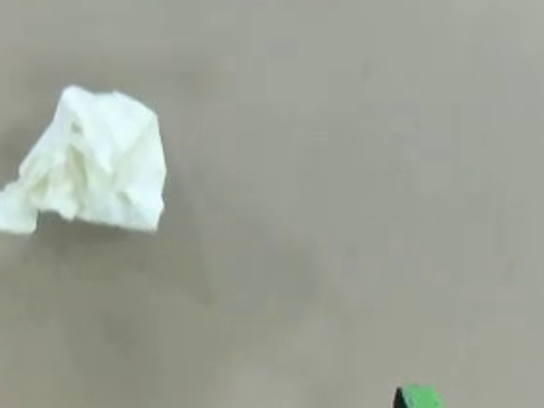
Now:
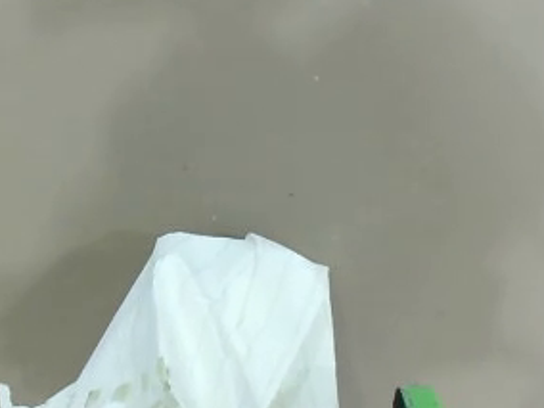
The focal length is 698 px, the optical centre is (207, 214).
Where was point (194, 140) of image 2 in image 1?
[79, 53]
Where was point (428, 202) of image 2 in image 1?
[209, 76]
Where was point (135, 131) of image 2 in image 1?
[47, 50]
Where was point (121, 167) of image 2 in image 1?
[41, 71]
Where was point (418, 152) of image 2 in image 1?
[200, 49]
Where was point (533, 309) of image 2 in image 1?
[289, 137]
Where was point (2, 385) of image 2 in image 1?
out of view
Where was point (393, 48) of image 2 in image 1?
out of view
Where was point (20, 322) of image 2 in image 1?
out of view
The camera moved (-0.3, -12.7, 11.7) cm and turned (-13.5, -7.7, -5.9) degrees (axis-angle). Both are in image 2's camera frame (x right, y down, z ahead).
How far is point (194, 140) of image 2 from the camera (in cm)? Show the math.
Match in image 1: (79, 53)
Lens distortion: small
With the camera's turn undone = (79, 53) rotated by (13.5, 7.7, 5.9) degrees = (195, -139)
Disparity in y = -139 - 140 = -279 px
Pixels from centre = -139 - 214 = -353 px
Depth = (focal length × move down - pixels from centre × move ahead) / disparity = (698 × (-12.7) - (-353) × 11.7) / (-279) = (-8864.6 - (-4130.1)) / (-279) = -4734.5 / (-279) = 17.0 cm
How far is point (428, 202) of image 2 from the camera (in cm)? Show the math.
Match in image 1: (209, 76)
Lens distortion: too large to triangulate
Estimated depth ≈ 16.7 cm
